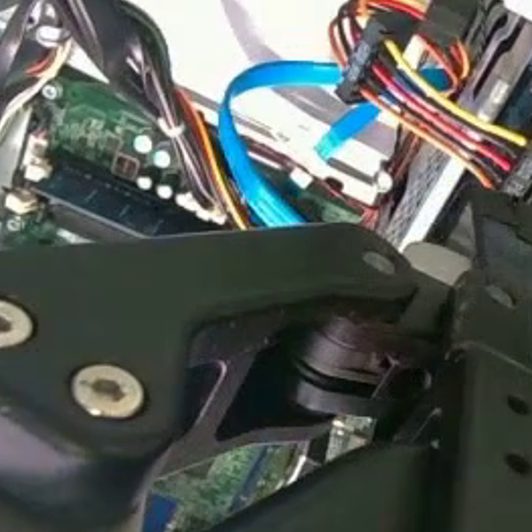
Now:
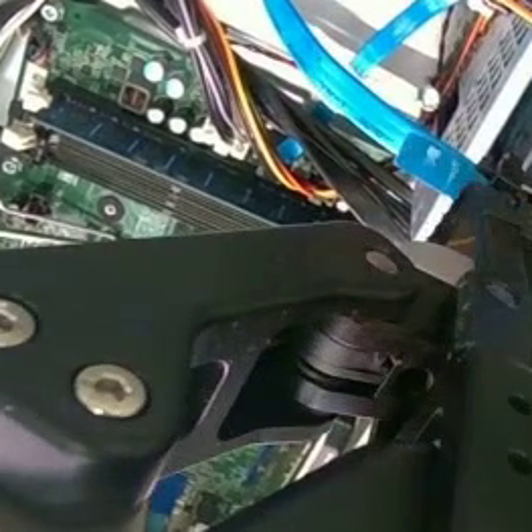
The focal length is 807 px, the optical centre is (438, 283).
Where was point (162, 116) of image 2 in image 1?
[151, 183]
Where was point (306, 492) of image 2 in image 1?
on the gripper
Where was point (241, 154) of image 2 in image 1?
[220, 220]
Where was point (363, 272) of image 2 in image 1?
on the gripper
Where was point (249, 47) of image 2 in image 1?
hidden
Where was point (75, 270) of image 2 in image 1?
on the gripper
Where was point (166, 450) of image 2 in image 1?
on the gripper
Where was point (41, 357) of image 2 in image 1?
on the gripper
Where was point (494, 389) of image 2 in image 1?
on the gripper
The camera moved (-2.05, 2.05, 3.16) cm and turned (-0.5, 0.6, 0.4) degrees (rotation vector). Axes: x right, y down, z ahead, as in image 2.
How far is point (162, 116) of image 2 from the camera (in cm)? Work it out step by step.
In image 1: (151, 183)
Lens distortion: small
Corrected for the turn = (151, 183) rotated by (0.5, -0.6, -0.4) degrees = (140, 177)
Parallax in y = 177 - 116 = 61 px
Pixels from centre = 177 - 283 = -106 px
Depth = (focal length * move down - pixels from centre * move ahead) / parallax = (807 * 2.05 - (-106) * 3.16) / 61 = (1654.35 - (-334.96)) / 61 = 1989.31 / 61 = 32.6 cm
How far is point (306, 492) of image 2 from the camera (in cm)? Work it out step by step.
In image 1: it moves with the camera, so can't triangulate
Estimated depth ≈ 7.5 cm
